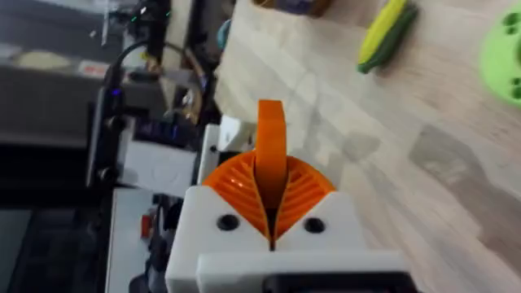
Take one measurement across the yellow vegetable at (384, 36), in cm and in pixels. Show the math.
Real size ≈ 3.9 cm
Edge pixels: (369, 27), (398, 44)
Size in the image = √((398 - 369)² + (44 - 27)²) = 34 px
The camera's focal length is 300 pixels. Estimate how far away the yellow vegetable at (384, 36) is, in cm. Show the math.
Distance = focal length × real size / size in the image = 300 × 3.9 / 34 = 34.4 cm
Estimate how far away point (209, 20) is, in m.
2.09
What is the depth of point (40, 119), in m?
2.81
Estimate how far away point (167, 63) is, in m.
2.56
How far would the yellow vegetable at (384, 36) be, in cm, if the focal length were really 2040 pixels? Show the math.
Distance = focal length × real size / size in the image = 2040 × 3.9 / 34 = 234.0 cm
